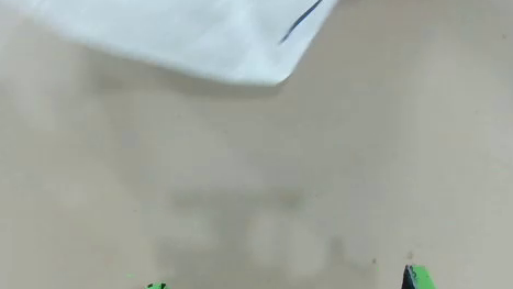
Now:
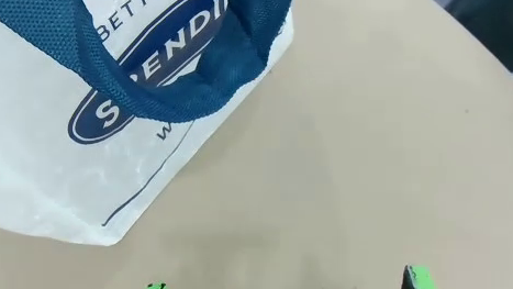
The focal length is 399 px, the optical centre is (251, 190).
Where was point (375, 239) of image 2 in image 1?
[430, 186]
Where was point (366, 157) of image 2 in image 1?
[408, 92]
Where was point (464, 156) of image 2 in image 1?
[511, 84]
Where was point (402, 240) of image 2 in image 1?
[460, 185]
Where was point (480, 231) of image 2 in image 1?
out of view
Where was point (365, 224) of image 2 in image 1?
[417, 171]
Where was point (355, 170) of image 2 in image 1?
[398, 108]
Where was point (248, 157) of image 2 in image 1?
[273, 105]
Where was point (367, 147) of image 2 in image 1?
[408, 80]
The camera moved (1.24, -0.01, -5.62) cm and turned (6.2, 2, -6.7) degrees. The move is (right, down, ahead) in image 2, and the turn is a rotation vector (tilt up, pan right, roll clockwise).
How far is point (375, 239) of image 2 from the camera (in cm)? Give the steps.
Same point in image 1: (430, 186)
Lens distortion: too large to triangulate
Depth ~ 32.6 cm
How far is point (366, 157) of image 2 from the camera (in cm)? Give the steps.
Same point in image 1: (408, 92)
Lens distortion: too large to triangulate
Depth ~ 34.3 cm
